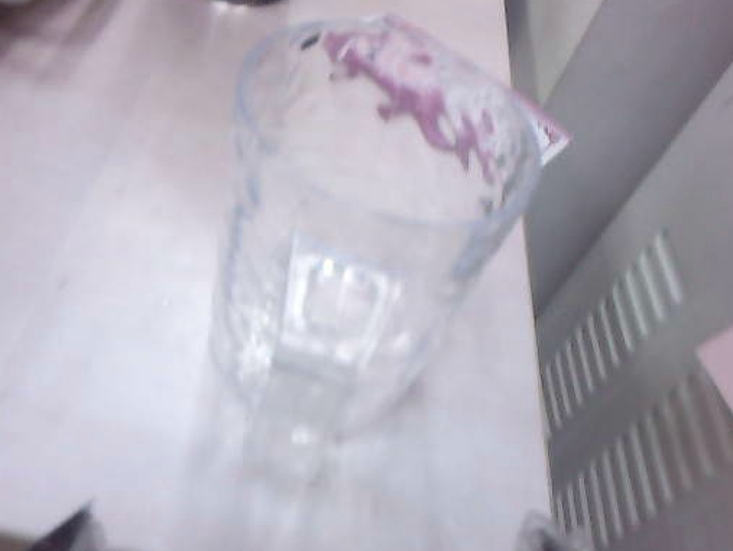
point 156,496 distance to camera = 185 mm
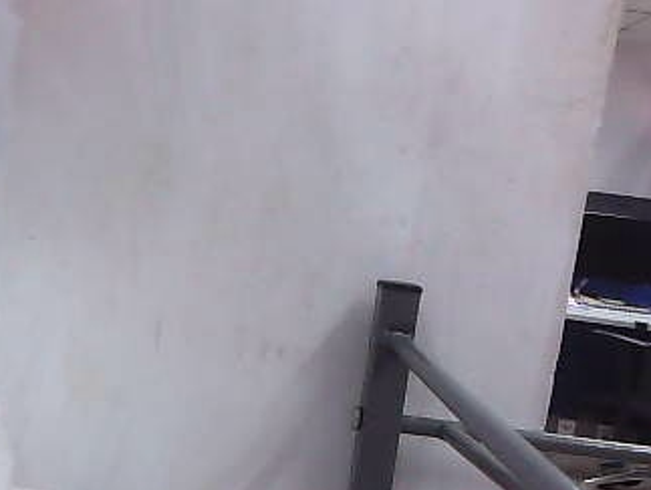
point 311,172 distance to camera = 472 mm
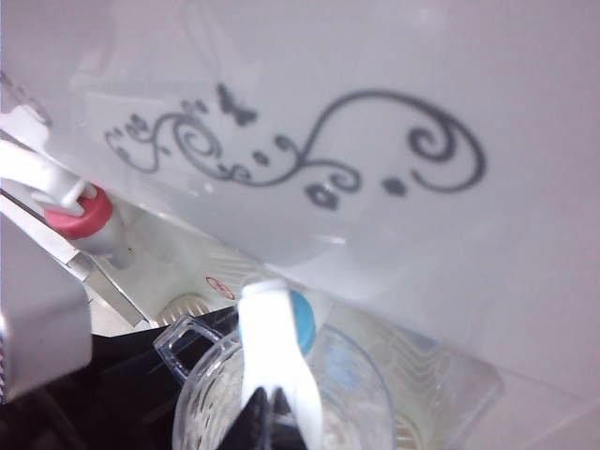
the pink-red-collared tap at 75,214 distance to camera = 173 mm
